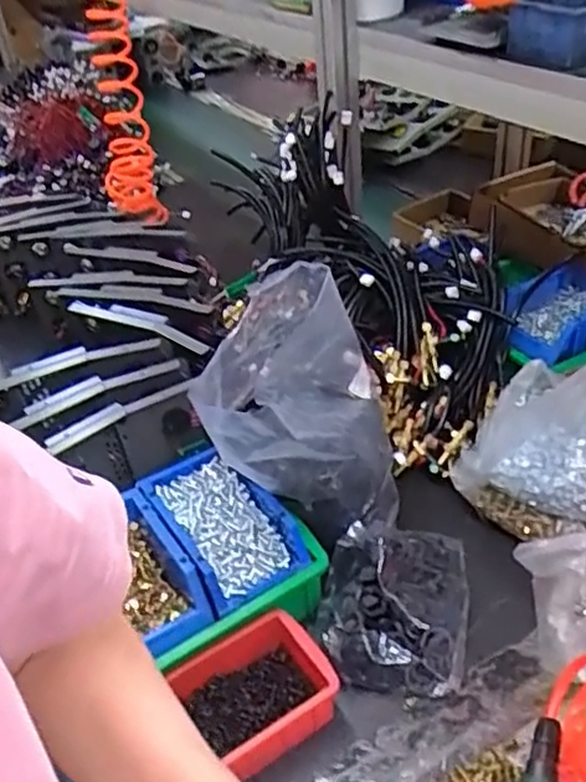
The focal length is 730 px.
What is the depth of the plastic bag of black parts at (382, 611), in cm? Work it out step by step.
Endpoints: (390, 528), (390, 693)
Actual span ≈ 15.5 cm
Span in the image = 693 - 528 = 165 px
Depth = focal length · actual span / span in the image = 730 · 15.5 / 165 = 68.6 cm
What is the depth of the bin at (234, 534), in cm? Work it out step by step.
Endpoints: (188, 458), (270, 588)
Actual span ≈ 14.9 cm
Span in the image = √((270 - 188)² + (588 - 458)²) = 154 px
Depth = focal length · actual span / span in the image = 730 · 14.9 / 154 = 70.6 cm
